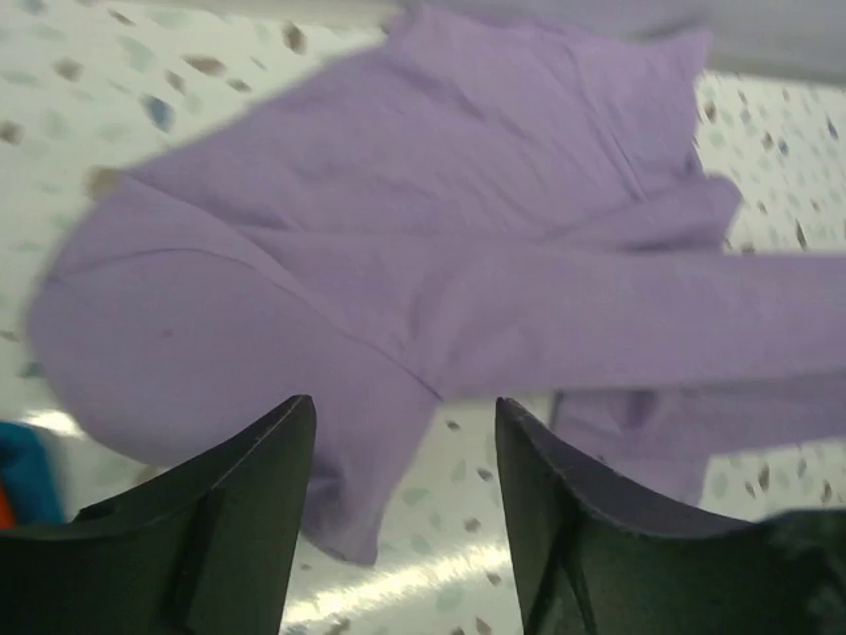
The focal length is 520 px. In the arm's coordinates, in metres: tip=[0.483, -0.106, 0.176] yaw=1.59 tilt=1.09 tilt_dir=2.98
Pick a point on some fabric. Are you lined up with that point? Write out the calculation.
Fabric: at (473, 211)
Going straight down, the gripper lands at: (320, 422)
Error right in the image: about 0.099 m
Error up in the image: about 0.147 m
Image right, in the arm's axes = (cos(yaw), sin(yaw)) = (cos(1.59), sin(1.59)) = (-0.019, 1.000)
Image up, in the arm's axes = (-sin(yaw), cos(yaw)) = (-1.000, -0.019)
Move = error right * image right + error up * image up = 0.099 * (-0.019, 1.000) + 0.147 * (-1.000, -0.019) = (-0.149, 0.096) m
Goal = tip + move = (0.483, -0.106) + (-0.149, 0.096) = (0.334, -0.010) m
Distance to move = sqrt((-0.149)^2 + 0.096^2) = 0.177 m
Lined up (within 0.02 m)? 0.177 >= 0.02, so no
